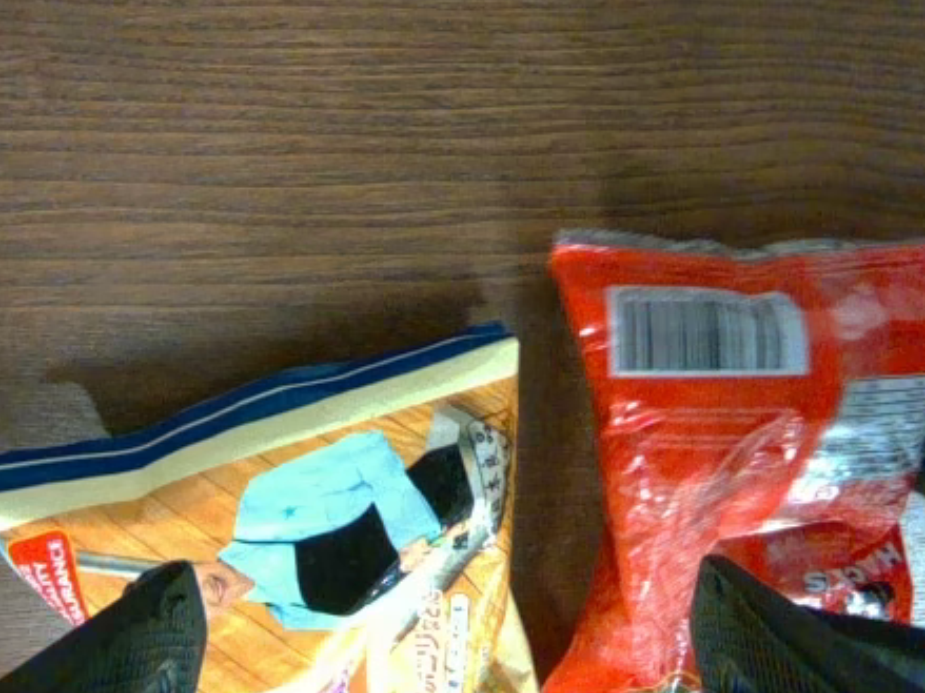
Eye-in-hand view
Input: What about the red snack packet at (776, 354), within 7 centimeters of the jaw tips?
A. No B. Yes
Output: A
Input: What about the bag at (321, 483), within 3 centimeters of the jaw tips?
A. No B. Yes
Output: A
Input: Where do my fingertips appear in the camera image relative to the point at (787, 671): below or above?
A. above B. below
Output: A
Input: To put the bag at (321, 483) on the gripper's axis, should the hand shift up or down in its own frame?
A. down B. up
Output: A
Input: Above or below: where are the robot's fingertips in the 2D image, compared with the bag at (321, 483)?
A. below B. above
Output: A
